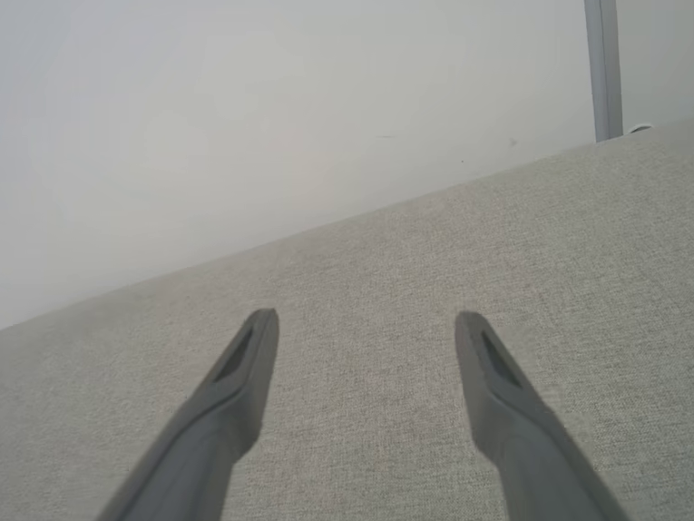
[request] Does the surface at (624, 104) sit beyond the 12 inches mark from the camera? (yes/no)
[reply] yes
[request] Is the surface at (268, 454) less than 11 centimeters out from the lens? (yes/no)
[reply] no
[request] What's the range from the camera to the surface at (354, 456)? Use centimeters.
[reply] 22.5 centimeters
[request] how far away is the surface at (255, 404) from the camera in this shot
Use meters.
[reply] 0.090 meters
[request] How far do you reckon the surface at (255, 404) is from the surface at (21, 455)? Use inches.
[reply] 13.6 inches
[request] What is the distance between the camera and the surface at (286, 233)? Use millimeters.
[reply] 646 millimeters
